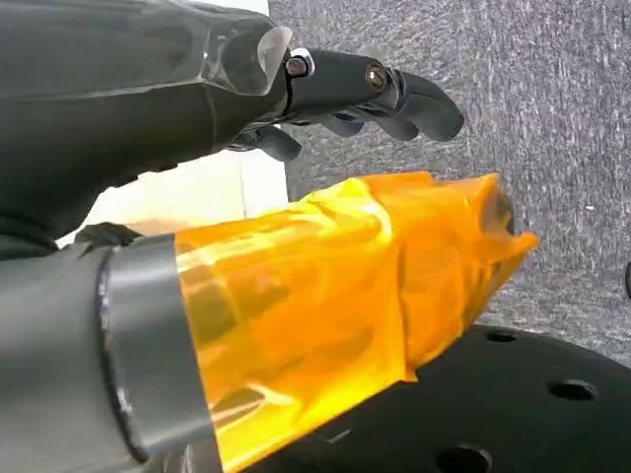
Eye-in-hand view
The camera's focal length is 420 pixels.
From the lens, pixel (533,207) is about 21.0 inches away.
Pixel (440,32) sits 24.5 inches from the camera.
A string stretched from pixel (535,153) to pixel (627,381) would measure 20.4 inches.
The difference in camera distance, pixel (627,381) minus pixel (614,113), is -14.4 inches.
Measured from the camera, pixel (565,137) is 19.4 inches away.
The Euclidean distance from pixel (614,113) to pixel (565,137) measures 2.3 inches.
